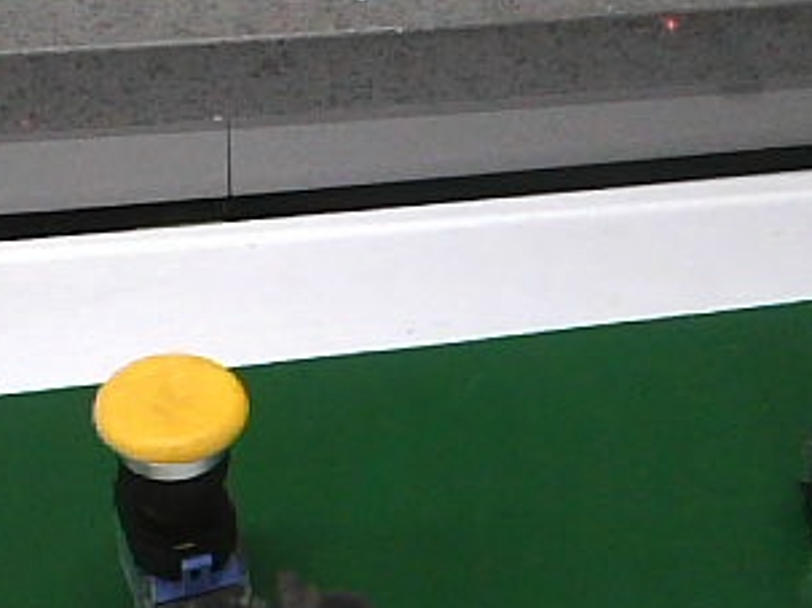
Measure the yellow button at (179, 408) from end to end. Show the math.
Real size ≈ 3.7 cm
Edges: (95, 408), (247, 408)
Size in the image = 247 - 95 = 152 px
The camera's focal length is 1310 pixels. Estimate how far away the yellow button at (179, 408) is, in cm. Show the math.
Depth = focal length · real size / size in the image = 1310 · 3.7 / 152 = 31.9 cm
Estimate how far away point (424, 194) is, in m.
0.637
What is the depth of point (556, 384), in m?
0.436
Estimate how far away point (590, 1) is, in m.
0.581
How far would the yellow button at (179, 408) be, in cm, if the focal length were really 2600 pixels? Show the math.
Depth = focal length · real size / size in the image = 2600 · 3.7 / 152 = 63.3 cm
